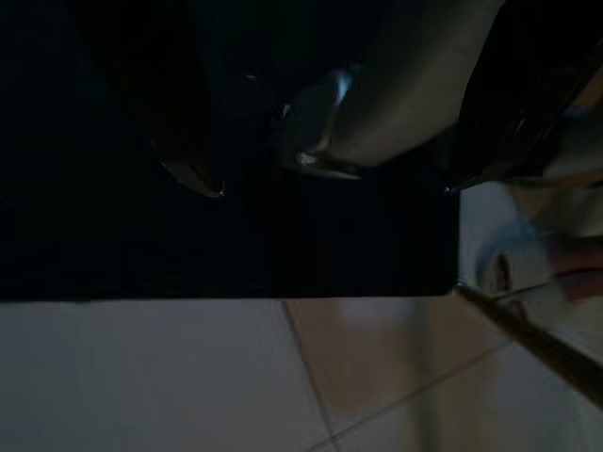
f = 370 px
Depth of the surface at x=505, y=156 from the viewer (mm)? 83 mm
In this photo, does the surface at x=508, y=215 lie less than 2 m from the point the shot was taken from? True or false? True
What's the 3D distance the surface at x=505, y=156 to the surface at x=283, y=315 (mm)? 671 mm
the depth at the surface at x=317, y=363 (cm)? 74.3 cm
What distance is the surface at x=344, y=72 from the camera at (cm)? 33.5 cm
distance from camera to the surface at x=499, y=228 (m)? 0.838 m
